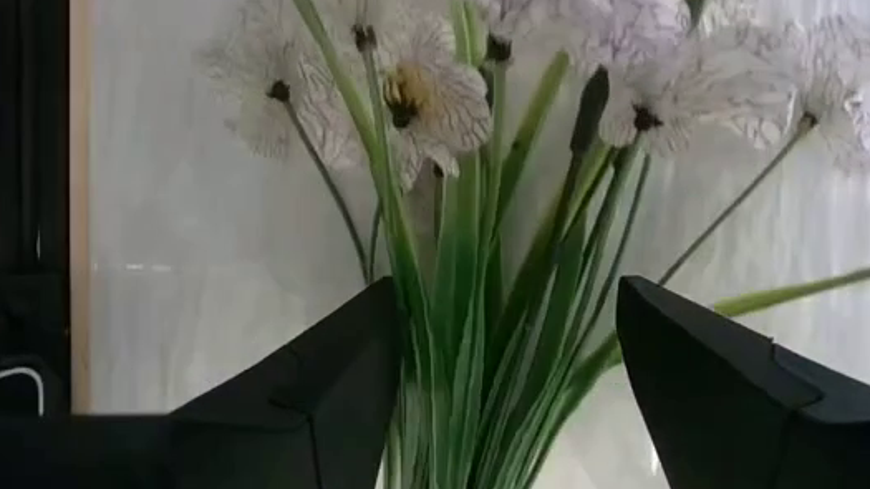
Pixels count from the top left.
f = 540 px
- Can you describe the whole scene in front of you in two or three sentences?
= A bunch of artificial-looking flowers with pale, purple-veined petals and long green stems and leaves lies over a whitish, slightly shiny surface. My two black gripper fingers reach in from the bottom on either side of the stems. Along the left there is a light brown edge with a dark area beyond it, where part of a white cord-like curve shows.
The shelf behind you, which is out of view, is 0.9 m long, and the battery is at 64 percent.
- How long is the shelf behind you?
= The shelf behind me is 0.9 m long.
- Tell me how much farther the gripper must advance to line up with the point at pixel (441, 68). I need it in metres.
= 0.012
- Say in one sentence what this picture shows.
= It shows my black gripper fingers on either side of the green stems of a bunch of pale flowers, against a whitish surface.
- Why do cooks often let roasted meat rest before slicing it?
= Resting helps the meat hold on to its juices when it is cut.
- Compute the x-y correction (tool frame, no approach) needed to point the gripper at the point at pixel (441, 68). I need it in metres. Count left and down as positive.
= (+0.017, -0.045)
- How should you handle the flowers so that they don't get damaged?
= I should grip the bundled stems gently and keep my fingers away from the thin petals.
